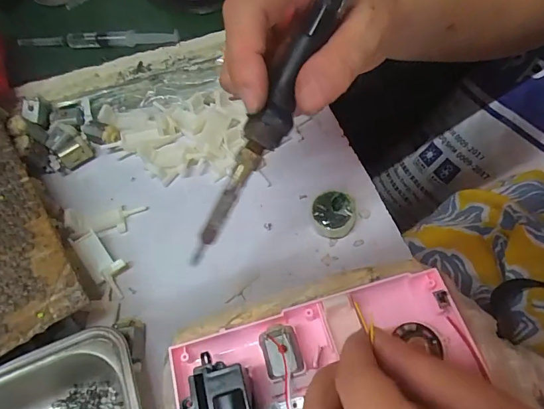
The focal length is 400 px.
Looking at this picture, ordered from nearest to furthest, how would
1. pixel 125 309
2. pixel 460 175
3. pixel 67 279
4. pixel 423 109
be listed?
pixel 67 279
pixel 125 309
pixel 460 175
pixel 423 109

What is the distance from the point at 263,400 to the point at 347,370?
0.067 meters

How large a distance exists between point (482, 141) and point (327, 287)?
65.2cm

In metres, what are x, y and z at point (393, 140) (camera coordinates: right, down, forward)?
(0.278, -0.146, 0.903)

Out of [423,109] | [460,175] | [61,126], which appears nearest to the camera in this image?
[61,126]

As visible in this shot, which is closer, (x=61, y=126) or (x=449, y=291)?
(x=449, y=291)

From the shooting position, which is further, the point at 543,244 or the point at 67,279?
the point at 543,244

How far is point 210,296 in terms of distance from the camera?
0.282 metres

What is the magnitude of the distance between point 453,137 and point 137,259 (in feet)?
2.292

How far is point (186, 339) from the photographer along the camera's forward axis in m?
0.228

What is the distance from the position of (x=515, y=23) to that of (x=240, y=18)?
25.2cm

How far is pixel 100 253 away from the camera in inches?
11.49

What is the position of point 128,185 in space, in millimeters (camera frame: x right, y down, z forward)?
(-121, -16, 334)

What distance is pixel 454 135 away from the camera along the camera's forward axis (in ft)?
2.586

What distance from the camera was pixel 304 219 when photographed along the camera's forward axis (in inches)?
12.08

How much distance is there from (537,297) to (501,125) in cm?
51.5

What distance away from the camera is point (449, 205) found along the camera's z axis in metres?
0.414

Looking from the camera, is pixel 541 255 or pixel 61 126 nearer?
pixel 541 255

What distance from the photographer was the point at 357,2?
0.195 metres

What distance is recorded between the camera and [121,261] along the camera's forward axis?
290mm

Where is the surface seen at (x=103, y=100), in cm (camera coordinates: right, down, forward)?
(-15.8, -9.7, 37.1)

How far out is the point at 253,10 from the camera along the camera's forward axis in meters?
0.164

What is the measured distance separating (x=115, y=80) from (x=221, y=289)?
0.229 metres
